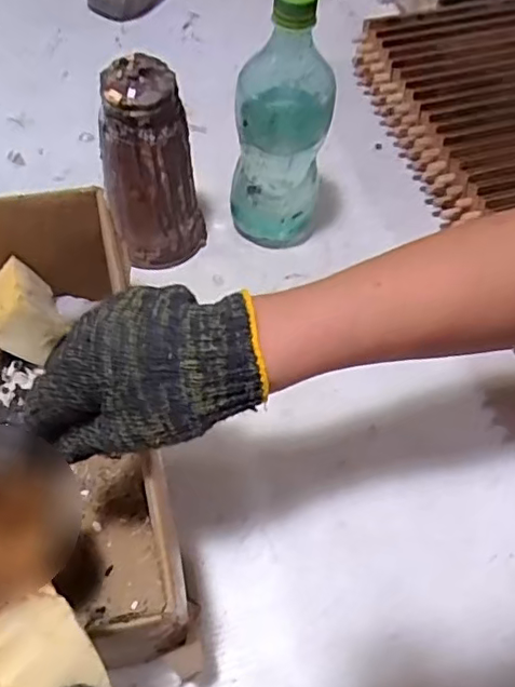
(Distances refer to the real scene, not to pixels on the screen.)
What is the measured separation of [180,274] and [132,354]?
0.295 m

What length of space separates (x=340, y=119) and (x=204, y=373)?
19.52 inches

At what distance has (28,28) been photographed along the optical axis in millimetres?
793

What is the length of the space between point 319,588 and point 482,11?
66.0cm

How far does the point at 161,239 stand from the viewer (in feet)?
1.861

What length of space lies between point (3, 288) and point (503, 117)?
49.9 centimetres

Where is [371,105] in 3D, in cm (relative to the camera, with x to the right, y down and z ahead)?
(12.2, -24.9, 72.2)

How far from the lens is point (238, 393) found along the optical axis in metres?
0.299

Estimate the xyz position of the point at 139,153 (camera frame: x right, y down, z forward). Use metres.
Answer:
(-0.091, -0.142, 0.504)

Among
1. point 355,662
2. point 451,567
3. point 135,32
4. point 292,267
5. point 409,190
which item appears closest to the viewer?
point 355,662

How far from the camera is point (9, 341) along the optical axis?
1.465 feet

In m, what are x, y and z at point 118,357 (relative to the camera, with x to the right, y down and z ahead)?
(-0.066, 0.008, 0.293)

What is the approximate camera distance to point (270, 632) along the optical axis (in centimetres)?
41.1

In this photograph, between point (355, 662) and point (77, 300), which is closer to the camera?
point (355, 662)

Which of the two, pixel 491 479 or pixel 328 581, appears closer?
pixel 328 581

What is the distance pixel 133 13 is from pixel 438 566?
0.711 metres

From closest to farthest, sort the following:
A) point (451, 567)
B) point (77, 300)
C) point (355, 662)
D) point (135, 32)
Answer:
point (355, 662) → point (451, 567) → point (77, 300) → point (135, 32)

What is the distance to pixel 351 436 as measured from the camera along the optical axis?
0.500 meters

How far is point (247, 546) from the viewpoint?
44.4cm

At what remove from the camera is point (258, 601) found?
0.423 meters

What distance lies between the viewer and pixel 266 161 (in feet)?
1.726

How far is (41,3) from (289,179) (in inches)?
19.20

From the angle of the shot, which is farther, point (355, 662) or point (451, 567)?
point (451, 567)
